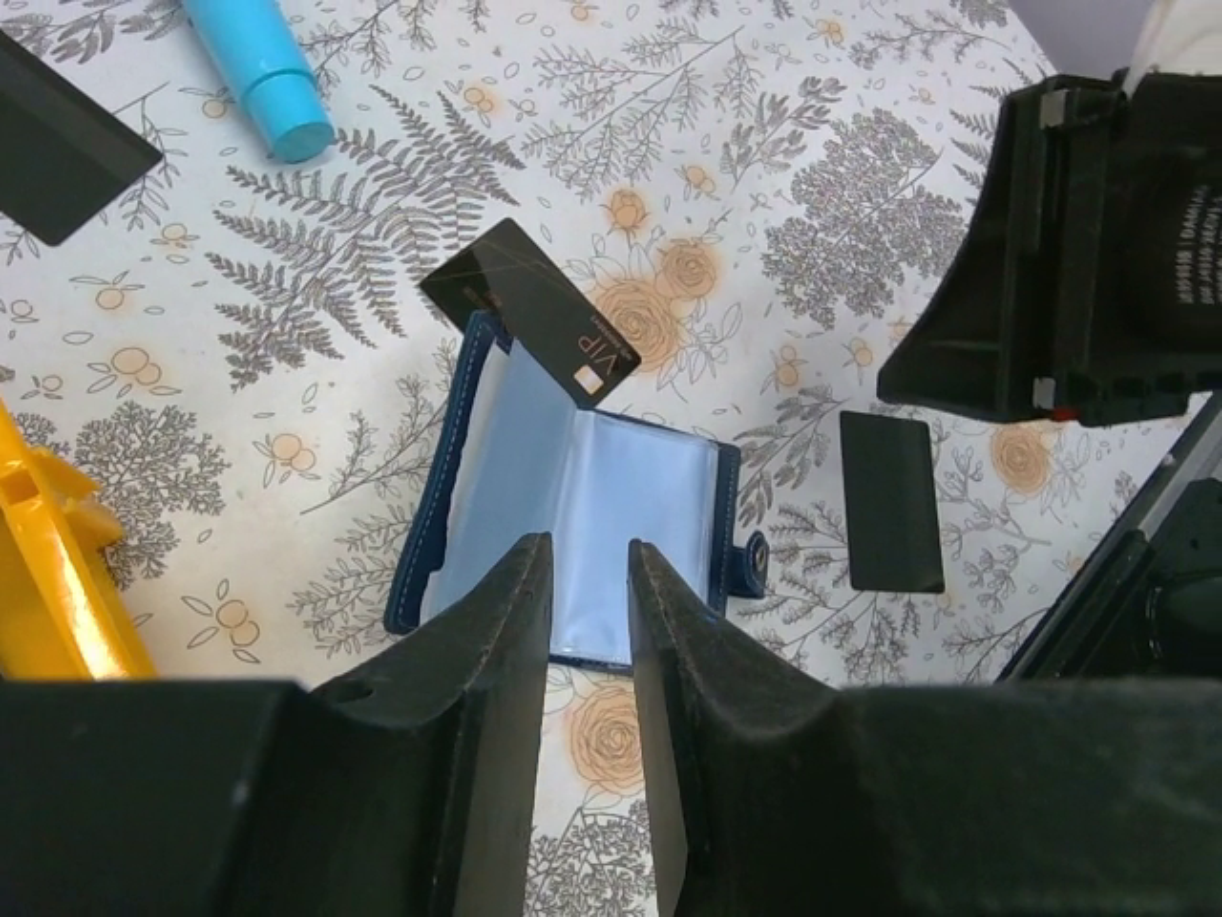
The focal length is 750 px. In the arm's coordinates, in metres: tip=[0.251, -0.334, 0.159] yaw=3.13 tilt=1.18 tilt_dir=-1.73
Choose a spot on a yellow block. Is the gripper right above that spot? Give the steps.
Yellow block: pixel (65, 625)
Going straight down, the gripper lands at: (459, 613)
Offset right in the image ≈ -0.105 m
Offset up in the image ≈ -0.013 m
Image right, in the arm's axes = (cos(yaw), sin(yaw)) = (cos(3.13), sin(3.13)) = (-1.000, 0.012)
Image up, in the arm's axes = (-sin(yaw), cos(yaw)) = (-0.012, -1.000)
Move = offset right · image right + offset up · image up = -0.105 · (-1.000, 0.012) + (-0.013) · (-0.012, -1.000) = (0.105, 0.012) m
New position = tip + move = (0.251, -0.334) + (0.105, 0.012) = (0.356, -0.322) m
Length of the move = √(0.105² + 0.012²) = 0.106 m
Lined up (within 0.02 m)? 0.106 ≥ 0.02, so no
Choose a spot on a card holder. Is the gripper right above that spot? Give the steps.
Card holder: pixel (527, 463)
Going straight down, the gripper lands at: (459, 613)
Offset right in the image ≈ 0.013 m
Offset up in the image ≈ 0.048 m
Image right, in the arm's axes = (cos(yaw), sin(yaw)) = (cos(3.13), sin(3.13)) = (-1.000, 0.012)
Image up, in the arm's axes = (-sin(yaw), cos(yaw)) = (-0.012, -1.000)
Move = offset right · image right + offset up · image up = 0.013 · (-1.000, 0.012) + 0.048 · (-0.012, -1.000) = (-0.014, -0.048) m
New position = tip + move = (0.251, -0.334) + (-0.014, -0.048) = (0.237, -0.382) m
Length of the move = √((-0.014)² + (-0.048)²) = 0.050 m
Lined up (within 0.02 m)? 0.050 ≥ 0.02, so no
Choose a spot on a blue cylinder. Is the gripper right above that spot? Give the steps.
Blue cylinder: pixel (256, 56)
Going straight down, the gripper lands at: (459, 613)
Offset right in the image ≈ -0.092 m
Offset up in the image ≈ 0.193 m
Image right, in the arm's axes = (cos(yaw), sin(yaw)) = (cos(3.13), sin(3.13)) = (-1.000, 0.012)
Image up, in the arm's axes = (-sin(yaw), cos(yaw)) = (-0.012, -1.000)
Move = offset right · image right + offset up · image up = -0.092 · (-1.000, 0.012) + 0.193 · (-0.012, -1.000) = (0.090, -0.194) m
New position = tip + move = (0.251, -0.334) + (0.090, -0.194) = (0.341, -0.528) m
Length of the move = √(0.090² + (-0.194)²) = 0.214 m
Lined up (within 0.02 m)? 0.214 ≥ 0.02, so no
